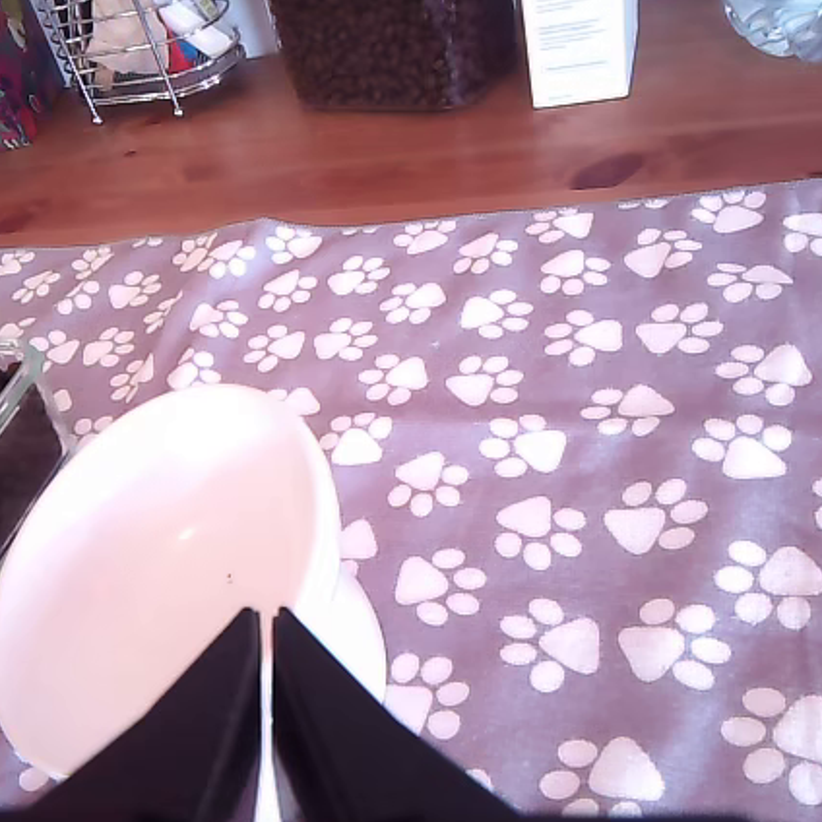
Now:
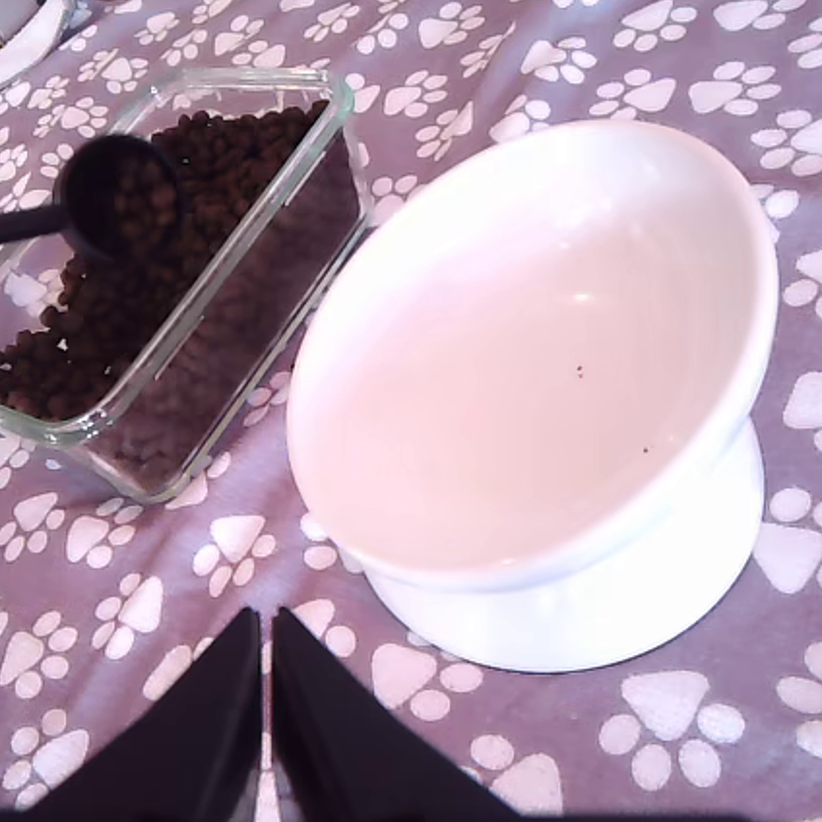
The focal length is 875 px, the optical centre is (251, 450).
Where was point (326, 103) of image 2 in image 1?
[19, 364]
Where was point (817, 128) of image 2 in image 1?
[403, 368]
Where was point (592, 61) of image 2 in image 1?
[244, 319]
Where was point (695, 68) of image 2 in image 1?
[317, 324]
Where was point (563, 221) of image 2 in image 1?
[201, 460]
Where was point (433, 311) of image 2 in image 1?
[111, 538]
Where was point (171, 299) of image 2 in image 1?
out of view
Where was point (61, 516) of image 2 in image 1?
out of view
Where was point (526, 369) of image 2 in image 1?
[189, 580]
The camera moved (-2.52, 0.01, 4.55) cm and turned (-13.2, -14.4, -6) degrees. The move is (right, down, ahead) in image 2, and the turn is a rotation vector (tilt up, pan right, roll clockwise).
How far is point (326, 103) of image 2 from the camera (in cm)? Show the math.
In image 1: (19, 364)
Lens distortion: small
Without the rotation = (19, 364) rotated by (13.2, 14.4, 6) degrees = (260, 145)
Parallax in x = 260 - 326 = -66 px
Pixels from centre = 260 - 251 = 9 px
Depth = (focal length * move right - pixels from centre * move ahead) / parallax = (875 * (-2.52) - 9 * 4.55) / (-66) = (-2205 - 40.95) / (-66) = -2245.95 / (-66) = 34.0 cm
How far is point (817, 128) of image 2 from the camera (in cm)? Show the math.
In image 1: (403, 368)
Lens distortion: small
Without the rotation = (403, 368) rotated by (13.2, 14.4, 6) degrees = (681, 171)
Parallax in x = 681 - 817 = -136 px
Pixels from centre = 681 - 251 = 430 px
Depth = (focal length * move right - pixels from centre * move ahead) / parallax = (875 * (-2.52) - 430 * 4.55) / (-136) = (-2205 - 1956.5) / (-136) = -4161.5 / (-136) = 30.6 cm
